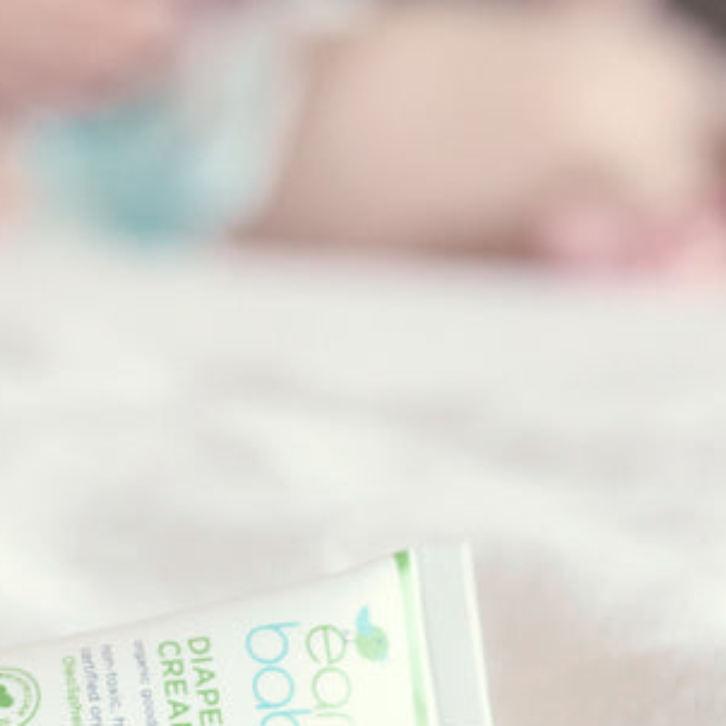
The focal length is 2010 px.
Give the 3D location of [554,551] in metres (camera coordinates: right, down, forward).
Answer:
(0.05, 0.05, 0.54)

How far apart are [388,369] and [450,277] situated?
196 millimetres

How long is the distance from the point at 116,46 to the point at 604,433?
2.05 feet

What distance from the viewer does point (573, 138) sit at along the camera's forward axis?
1233 mm

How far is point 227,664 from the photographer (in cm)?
40

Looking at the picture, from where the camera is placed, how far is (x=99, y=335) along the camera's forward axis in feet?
2.61

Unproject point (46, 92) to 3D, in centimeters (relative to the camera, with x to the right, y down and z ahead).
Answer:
(-19, -16, 120)

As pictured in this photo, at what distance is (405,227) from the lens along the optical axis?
1230mm

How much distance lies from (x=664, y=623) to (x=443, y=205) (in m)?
0.75

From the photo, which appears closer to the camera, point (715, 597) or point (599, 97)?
point (715, 597)

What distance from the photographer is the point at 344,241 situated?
4.04ft

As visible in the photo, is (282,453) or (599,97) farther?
(599,97)

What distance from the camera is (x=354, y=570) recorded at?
1.35 feet

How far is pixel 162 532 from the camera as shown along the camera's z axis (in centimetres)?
56

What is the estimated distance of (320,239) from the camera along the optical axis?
1.23 meters

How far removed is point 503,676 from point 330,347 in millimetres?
328

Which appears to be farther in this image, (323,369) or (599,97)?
(599,97)

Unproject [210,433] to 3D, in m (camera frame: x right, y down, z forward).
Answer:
(-0.05, 0.02, 0.65)

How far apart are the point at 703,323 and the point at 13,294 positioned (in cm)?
30

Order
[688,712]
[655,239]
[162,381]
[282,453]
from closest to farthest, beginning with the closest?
[688,712] → [282,453] → [162,381] → [655,239]

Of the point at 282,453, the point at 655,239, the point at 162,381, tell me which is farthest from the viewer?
the point at 655,239

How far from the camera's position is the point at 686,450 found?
65 cm

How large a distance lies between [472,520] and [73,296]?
328 millimetres
